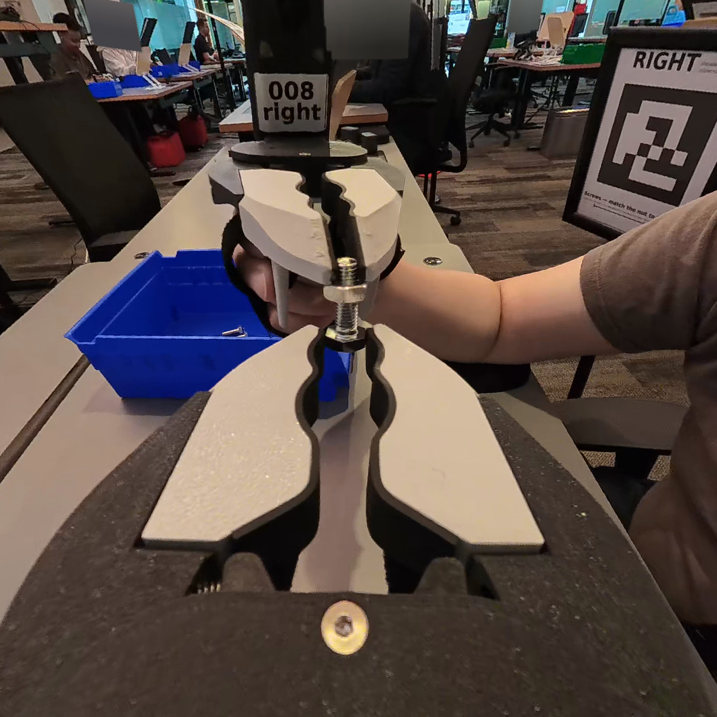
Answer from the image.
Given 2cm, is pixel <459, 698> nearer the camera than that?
Nope
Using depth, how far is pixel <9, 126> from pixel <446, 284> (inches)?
Straight line: 51.4in.
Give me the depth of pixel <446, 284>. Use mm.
I'd say 395mm.
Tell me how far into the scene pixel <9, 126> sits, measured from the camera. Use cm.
Estimated at 101.2cm.
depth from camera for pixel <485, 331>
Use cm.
41.3cm, roughly.
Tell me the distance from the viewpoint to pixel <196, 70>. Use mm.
4736mm, roughly.
